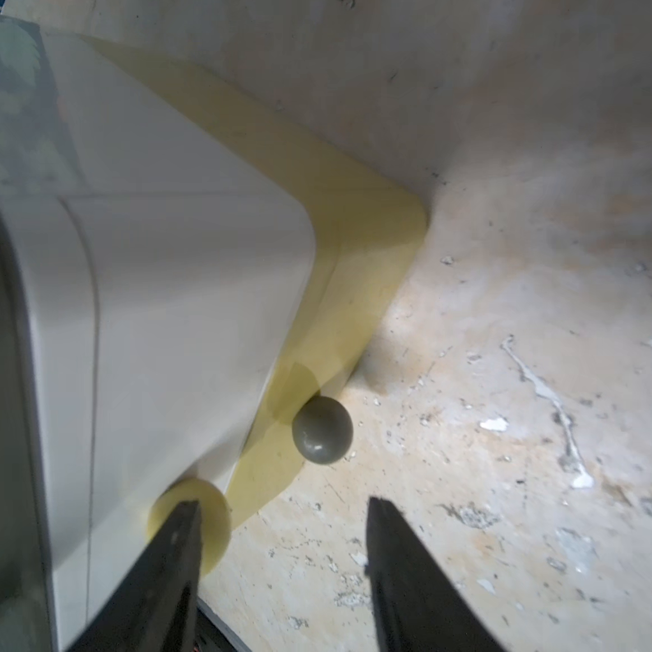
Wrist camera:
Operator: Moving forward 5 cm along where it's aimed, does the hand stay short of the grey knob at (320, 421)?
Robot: yes
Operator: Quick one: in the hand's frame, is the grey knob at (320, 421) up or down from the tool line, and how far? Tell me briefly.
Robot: Move 2.9 cm down.
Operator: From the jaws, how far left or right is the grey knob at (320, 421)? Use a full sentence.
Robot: Taken left-right from the claw, the grey knob at (320, 421) is located 2.1 cm right.
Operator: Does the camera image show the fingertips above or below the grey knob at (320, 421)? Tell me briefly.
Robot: The fingertips appear below the grey knob at (320, 421) in the camera image.
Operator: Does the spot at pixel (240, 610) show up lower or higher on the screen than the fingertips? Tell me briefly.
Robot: In the image, the spot at pixel (240, 610) appears lower than the fingertips.
